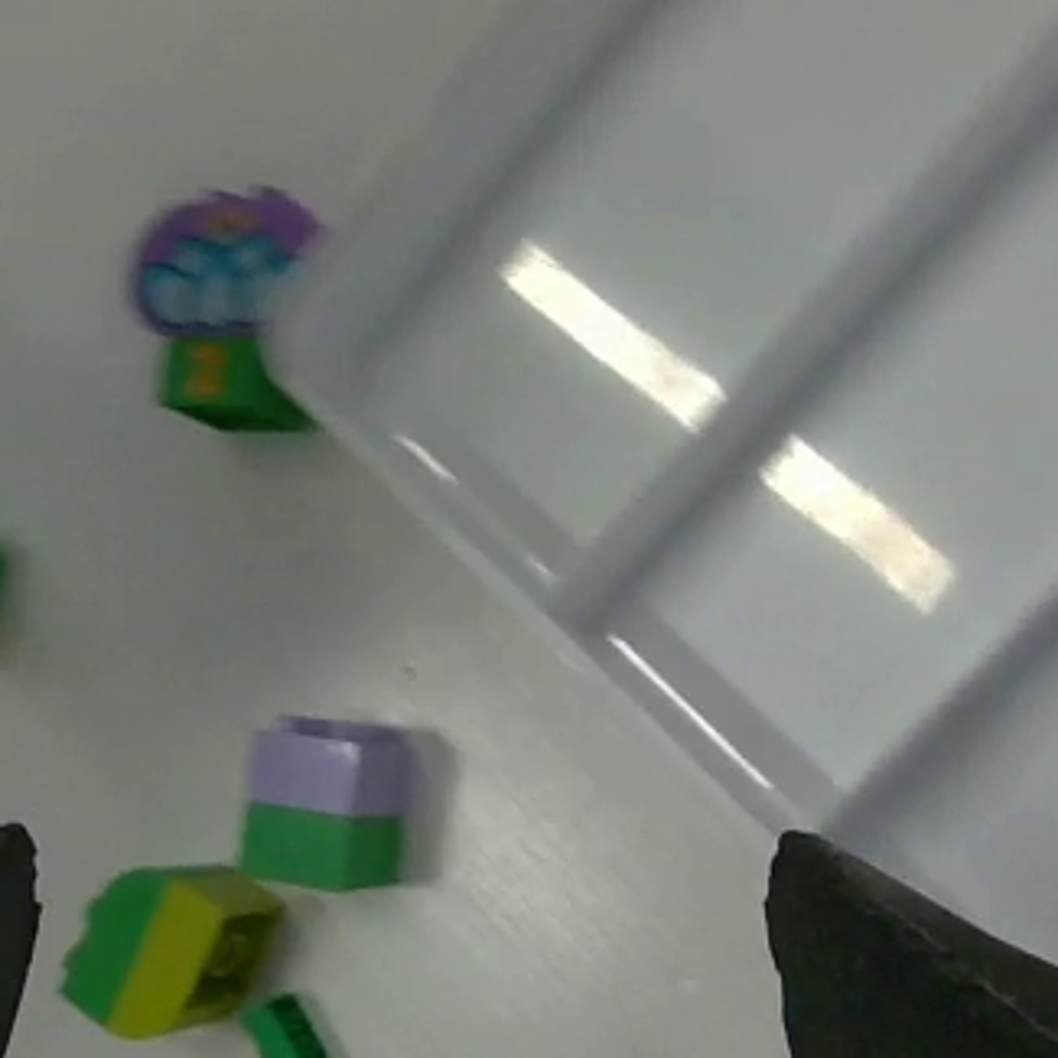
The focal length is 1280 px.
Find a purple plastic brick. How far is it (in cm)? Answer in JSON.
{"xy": [310, 763], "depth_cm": 32.7}
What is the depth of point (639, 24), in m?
0.330
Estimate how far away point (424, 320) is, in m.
0.351
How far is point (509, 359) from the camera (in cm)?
34.0
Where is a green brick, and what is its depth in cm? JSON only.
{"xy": [310, 851], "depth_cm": 32.5}
